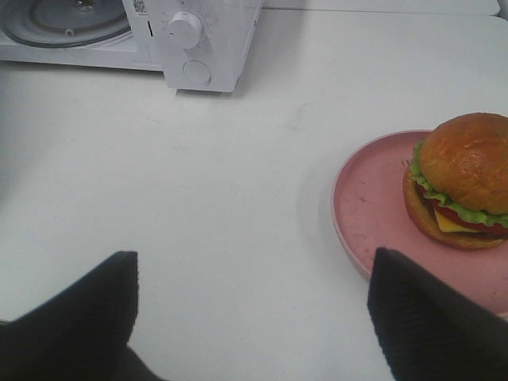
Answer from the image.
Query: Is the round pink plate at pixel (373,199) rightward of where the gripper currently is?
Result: Yes.
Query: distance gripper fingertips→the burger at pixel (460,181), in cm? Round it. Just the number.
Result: 25
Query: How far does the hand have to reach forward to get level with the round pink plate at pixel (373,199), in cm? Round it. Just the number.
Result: 27
